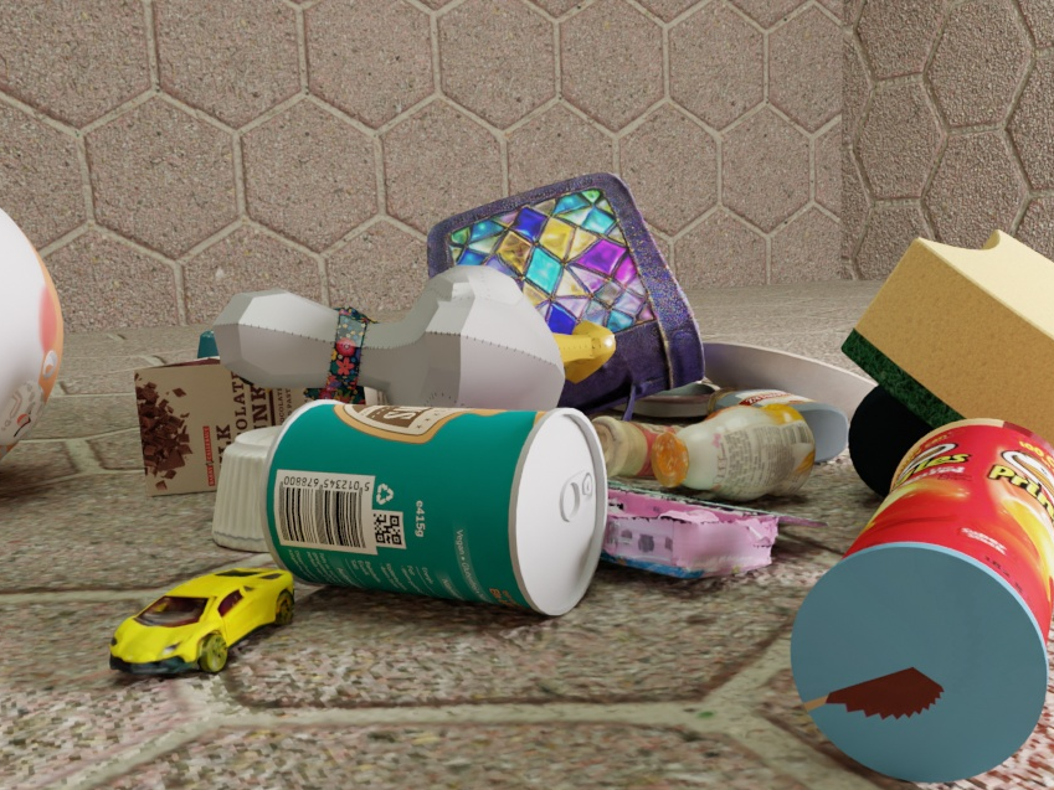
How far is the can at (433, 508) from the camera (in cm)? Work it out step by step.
Edge pixels: (264, 480), (606, 517)
True size ≈ 17.4 cm
Size in the image = √((606 − 264)² + (517 − 480)²) = 344 px
Focal length ≈ 1140 px
Depth = focal length × true size / size in the image = 1140 × 17.4 / 344 = 57.7 cm
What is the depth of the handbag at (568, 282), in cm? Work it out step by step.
Edge pixels: (521, 192), (602, 411)
True size ≈ 19.7 cm
Size in the image = √((602 − 521)² + (411 − 192)²) = 233 px
Depth = focal length × true size / size in the image = 1140 × 19.7 / 233 = 96.4 cm
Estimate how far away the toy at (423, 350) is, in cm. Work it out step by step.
Edge pixels: (215, 337), (614, 337)
True size ≈ 27.0 cm
Size in the image = 614 − 215 = 399 px
Depth = focal length × true size / size in the image = 1140 × 27.0 / 399 = 77.1 cm
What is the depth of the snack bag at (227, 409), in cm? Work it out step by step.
Edge pixels: (135, 402), (306, 402)
True size ≈ 13.5 cm
Size in the image = 306 − 135 = 171 px
Depth = focal length × true size / size in the image = 1140 × 13.5 / 171 = 90.0 cm
